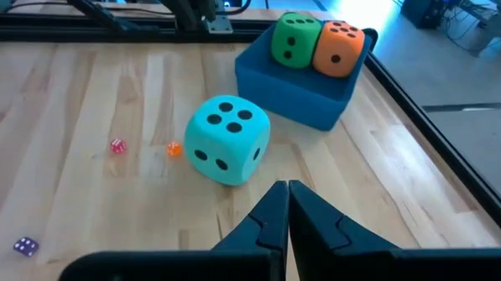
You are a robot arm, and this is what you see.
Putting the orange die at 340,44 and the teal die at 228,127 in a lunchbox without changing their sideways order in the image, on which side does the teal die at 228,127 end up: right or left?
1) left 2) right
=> 1
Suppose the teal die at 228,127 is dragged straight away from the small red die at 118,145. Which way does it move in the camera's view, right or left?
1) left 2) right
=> 2
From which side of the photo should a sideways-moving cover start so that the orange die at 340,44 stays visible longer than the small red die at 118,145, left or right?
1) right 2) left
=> 2
